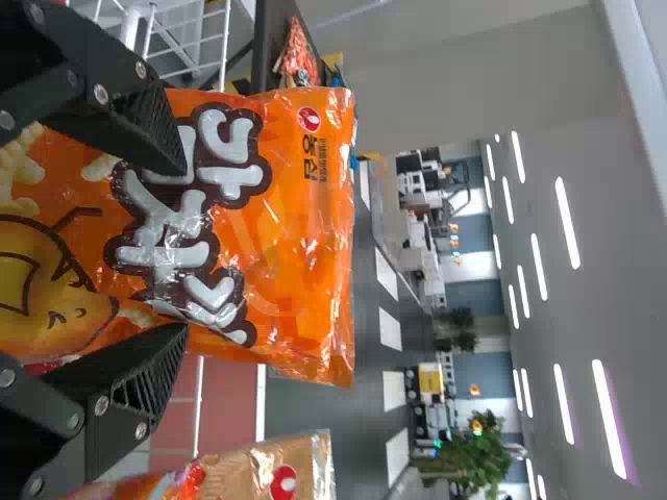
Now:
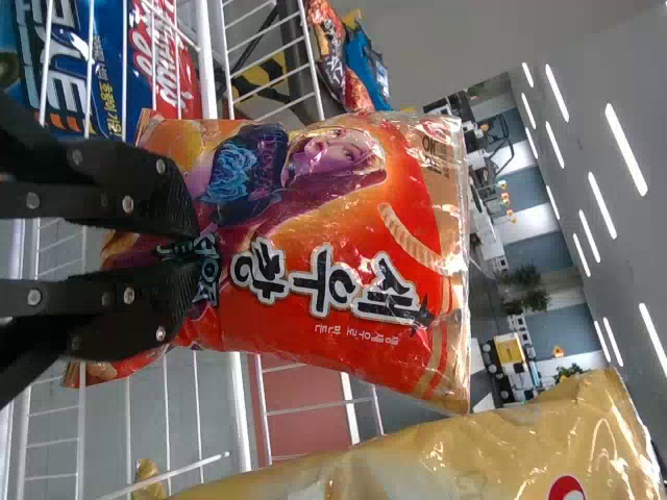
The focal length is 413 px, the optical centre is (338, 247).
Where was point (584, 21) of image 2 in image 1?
[549, 112]
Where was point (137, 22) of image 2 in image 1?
hidden
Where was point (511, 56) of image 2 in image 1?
[479, 127]
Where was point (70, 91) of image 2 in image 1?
out of view
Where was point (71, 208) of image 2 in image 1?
on the gripper
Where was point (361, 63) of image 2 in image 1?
hidden
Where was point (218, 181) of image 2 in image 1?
moved
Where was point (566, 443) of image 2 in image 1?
out of view
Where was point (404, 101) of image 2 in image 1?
[372, 145]
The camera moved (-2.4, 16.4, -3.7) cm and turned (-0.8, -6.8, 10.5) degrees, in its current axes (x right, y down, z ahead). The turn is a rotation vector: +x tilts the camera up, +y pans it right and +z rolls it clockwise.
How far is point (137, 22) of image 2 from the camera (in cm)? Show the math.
In image 1: hidden, so can't triangulate
Depth by eye ~ 32.0 cm
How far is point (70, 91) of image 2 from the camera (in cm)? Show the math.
In image 1: out of view, so can't triangulate
Depth by eye ~ 28.2 cm
